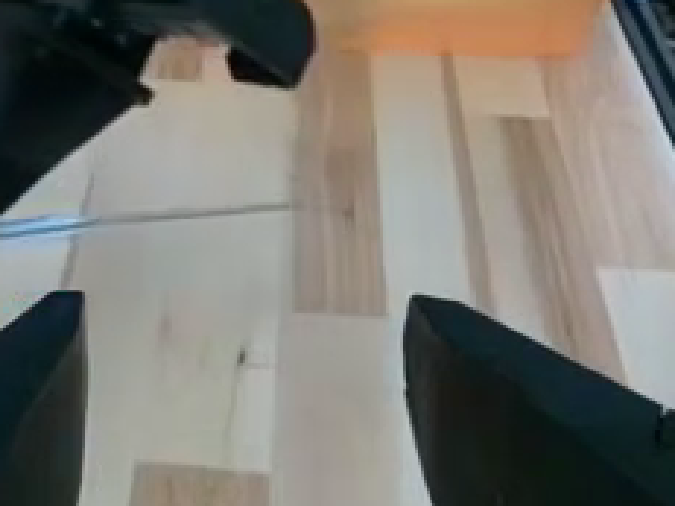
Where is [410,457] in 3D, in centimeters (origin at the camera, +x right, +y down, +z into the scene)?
(2.3, 7.1, 34.9)

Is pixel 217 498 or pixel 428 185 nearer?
pixel 217 498

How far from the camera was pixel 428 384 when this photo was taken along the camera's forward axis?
0.336ft

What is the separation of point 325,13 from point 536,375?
0.425 metres

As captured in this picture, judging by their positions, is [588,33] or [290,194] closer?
[290,194]

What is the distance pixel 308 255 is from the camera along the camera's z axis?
16.15 inches

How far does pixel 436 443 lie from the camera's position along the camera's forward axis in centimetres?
10.0

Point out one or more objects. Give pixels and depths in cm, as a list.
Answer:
- metal shaft (185,214): 41.9 cm

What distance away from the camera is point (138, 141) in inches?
17.77

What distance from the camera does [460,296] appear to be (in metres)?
0.404

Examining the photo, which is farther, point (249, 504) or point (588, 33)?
point (588, 33)

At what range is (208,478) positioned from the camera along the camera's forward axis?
1.090 ft

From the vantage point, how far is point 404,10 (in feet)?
1.630

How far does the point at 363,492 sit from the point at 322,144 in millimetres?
185

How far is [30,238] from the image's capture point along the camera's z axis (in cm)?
39.7

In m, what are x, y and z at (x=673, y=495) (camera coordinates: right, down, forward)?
(0.021, 0.016, 0.069)
